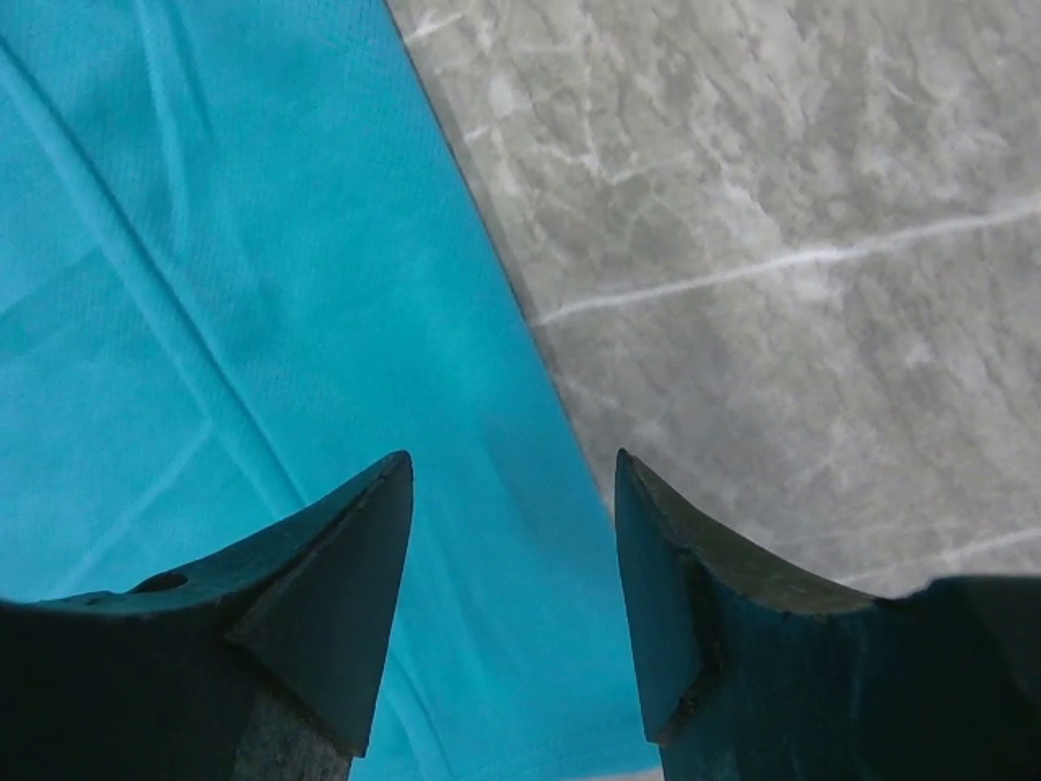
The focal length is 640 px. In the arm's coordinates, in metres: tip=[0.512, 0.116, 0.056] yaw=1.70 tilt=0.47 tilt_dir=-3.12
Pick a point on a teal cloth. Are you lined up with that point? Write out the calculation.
Teal cloth: at (254, 292)
Where the gripper would land: (508, 398)
Error right in the picture ≈ -0.066 m
Error up in the picture ≈ 0.033 m
Picture right, in the arm's axes = (cos(yaw), sin(yaw)) = (cos(1.70), sin(1.70)) = (-0.129, 0.992)
Picture up, in the arm's axes = (-sin(yaw), cos(yaw)) = (-0.992, -0.129)
Move = error right × picture right + error up × picture up = -0.066 × (-0.129, 0.992) + 0.033 × (-0.992, -0.129) = (-0.024, -0.070) m
Goal = tip + move = (0.512, 0.116) + (-0.024, -0.070) = (0.488, 0.046) m
Distance to move = √((-0.024)² + (-0.070)²) = 0.074 m
Lined up (within 0.02 m)? 0.074 ≥ 0.02, so no
